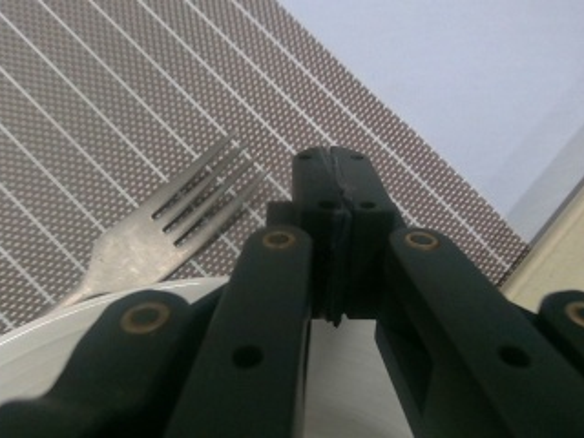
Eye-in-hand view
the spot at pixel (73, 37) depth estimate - 5.4 inches
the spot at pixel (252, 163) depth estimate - 5.4 inches
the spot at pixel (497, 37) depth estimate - 5.9 inches
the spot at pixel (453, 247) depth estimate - 3.0 inches
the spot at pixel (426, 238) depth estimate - 3.2 inches
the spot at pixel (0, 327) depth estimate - 4.7 inches
